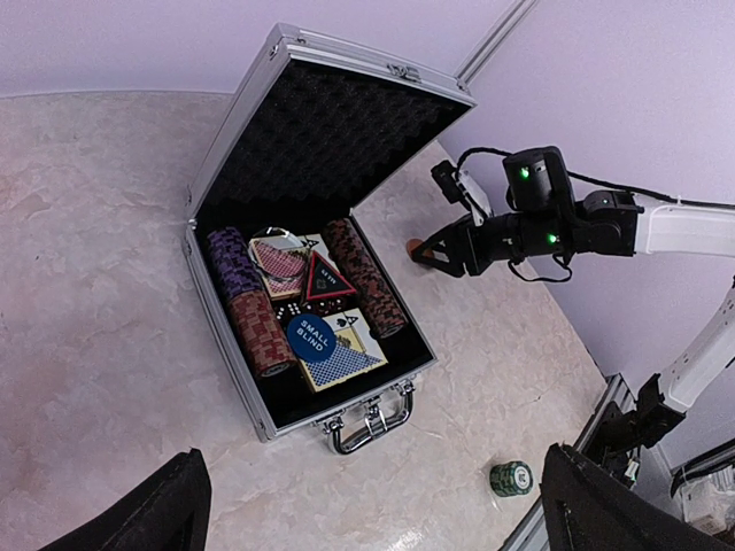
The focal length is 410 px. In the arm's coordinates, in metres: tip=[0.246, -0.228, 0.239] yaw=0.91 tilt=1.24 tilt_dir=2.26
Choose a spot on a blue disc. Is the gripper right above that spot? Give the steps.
Blue disc: at (312, 339)
Spot straight below the gripper: (208, 526)
Offset right in the image ≈ 0.063 m
Offset up in the image ≈ 0.172 m
Image right, in the arm's axes = (cos(yaw), sin(yaw)) = (cos(0.91), sin(0.91)) = (0.614, 0.790)
Image up, in the arm's axes = (-sin(yaw), cos(yaw)) = (-0.790, 0.614)
Move = offset right × image right + offset up × image up = 0.063 × (0.614, 0.790) + 0.172 × (-0.790, 0.614) = (-0.097, 0.155) m
New position = tip + move = (0.246, -0.228) + (-0.097, 0.155) = (0.149, -0.073) m
Length of the move = √((-0.097)² + 0.155²) = 0.183 m
Lined up (within 0.02 m)? 0.183 ≥ 0.02, so no
